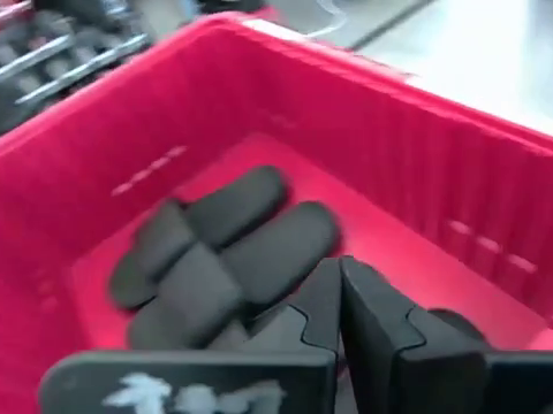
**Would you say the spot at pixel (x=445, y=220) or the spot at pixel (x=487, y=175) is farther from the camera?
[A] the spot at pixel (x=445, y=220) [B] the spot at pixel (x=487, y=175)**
A

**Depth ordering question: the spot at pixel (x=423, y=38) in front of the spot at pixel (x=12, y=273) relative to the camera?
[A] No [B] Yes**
A

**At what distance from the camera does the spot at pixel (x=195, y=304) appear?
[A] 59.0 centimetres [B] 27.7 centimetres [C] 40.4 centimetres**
C

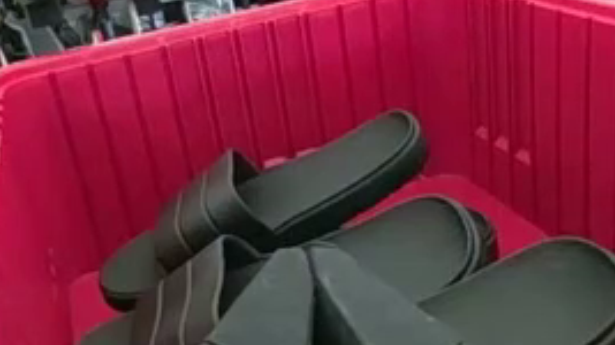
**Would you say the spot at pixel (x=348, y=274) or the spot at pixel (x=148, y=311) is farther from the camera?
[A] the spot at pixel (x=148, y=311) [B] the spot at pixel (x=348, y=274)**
A

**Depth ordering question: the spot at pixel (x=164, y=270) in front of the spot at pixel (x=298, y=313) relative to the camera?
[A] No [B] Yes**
A

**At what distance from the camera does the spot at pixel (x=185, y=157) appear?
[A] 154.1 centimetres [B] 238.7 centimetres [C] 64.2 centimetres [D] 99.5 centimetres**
C

